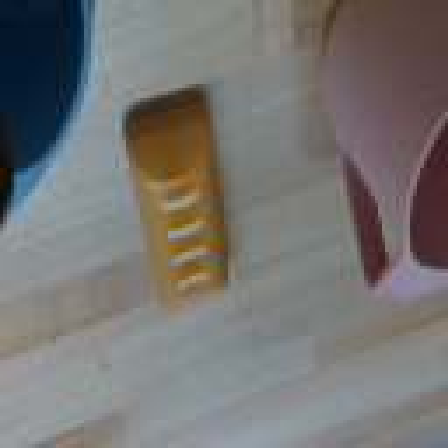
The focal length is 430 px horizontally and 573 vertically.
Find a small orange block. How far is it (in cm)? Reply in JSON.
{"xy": [169, 148], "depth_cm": 22.7}
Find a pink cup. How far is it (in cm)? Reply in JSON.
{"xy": [386, 64], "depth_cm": 19.7}
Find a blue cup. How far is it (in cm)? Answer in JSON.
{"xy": [43, 43], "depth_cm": 14.5}
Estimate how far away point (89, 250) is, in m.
0.271
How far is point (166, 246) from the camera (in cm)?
24.9
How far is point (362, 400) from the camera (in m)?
0.406
